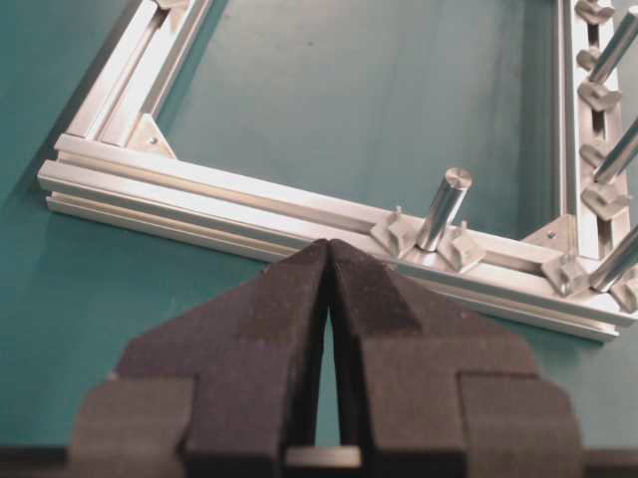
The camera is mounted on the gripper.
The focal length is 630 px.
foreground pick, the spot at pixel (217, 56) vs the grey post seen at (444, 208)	the grey post seen at (444, 208)
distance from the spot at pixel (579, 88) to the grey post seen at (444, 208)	17.3 cm
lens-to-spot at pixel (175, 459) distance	6.6 cm
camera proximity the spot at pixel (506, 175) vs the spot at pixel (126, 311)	the spot at pixel (126, 311)
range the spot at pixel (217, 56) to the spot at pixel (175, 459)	38.1 cm
